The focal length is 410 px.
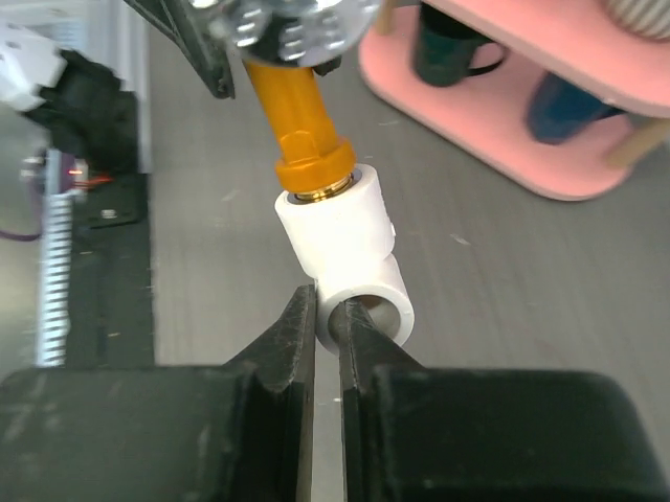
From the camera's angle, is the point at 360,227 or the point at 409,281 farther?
the point at 409,281

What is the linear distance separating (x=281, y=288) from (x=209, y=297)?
8.3cm

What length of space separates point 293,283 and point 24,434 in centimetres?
45.3

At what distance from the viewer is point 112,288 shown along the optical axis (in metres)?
0.473

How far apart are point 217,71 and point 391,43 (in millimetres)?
531

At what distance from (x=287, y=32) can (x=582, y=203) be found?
538 millimetres

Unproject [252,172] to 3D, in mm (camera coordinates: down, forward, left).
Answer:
(-102, 531, 108)

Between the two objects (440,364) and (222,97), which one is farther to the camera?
(440,364)

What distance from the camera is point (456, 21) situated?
459 mm

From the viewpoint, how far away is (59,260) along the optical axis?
0.486 meters

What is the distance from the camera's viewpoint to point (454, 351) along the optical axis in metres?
0.459

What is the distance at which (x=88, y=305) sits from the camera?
46.6 cm

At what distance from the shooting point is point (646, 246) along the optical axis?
504mm

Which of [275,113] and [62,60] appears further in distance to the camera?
[62,60]

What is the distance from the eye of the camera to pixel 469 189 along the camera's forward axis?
52.7cm

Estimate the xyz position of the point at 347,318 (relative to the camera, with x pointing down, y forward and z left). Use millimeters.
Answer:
(19, 112, -3)

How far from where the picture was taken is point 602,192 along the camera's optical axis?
0.508 metres
